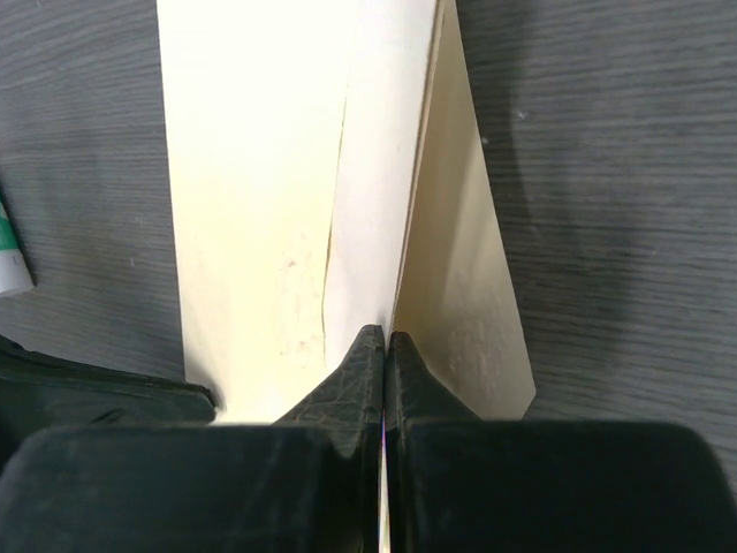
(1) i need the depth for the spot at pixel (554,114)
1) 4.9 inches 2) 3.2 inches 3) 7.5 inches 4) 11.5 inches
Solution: 1
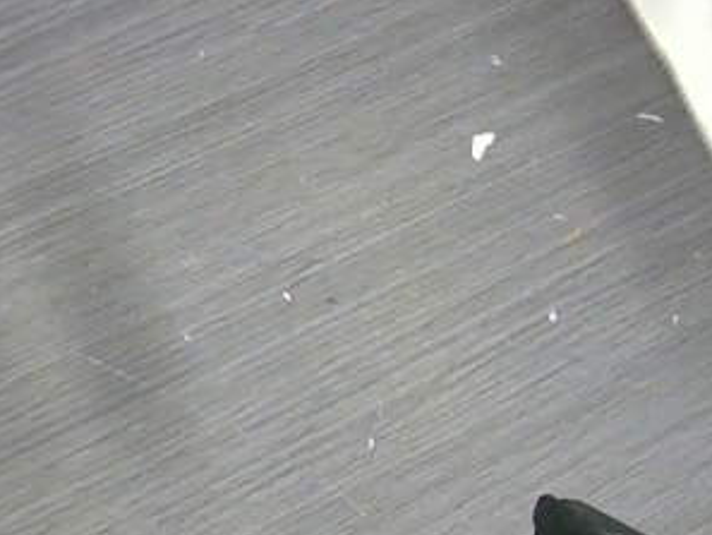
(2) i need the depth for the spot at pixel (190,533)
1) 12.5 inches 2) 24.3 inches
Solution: 1
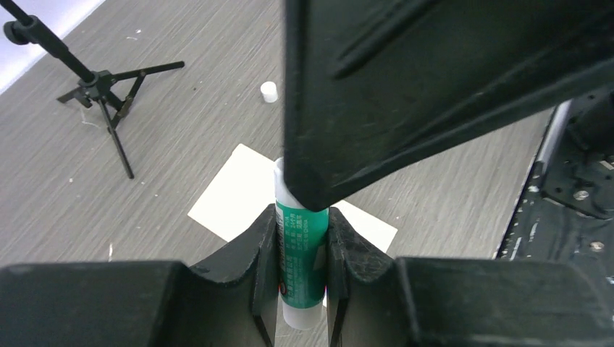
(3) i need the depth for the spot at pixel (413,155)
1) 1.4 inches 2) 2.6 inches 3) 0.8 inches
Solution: 2
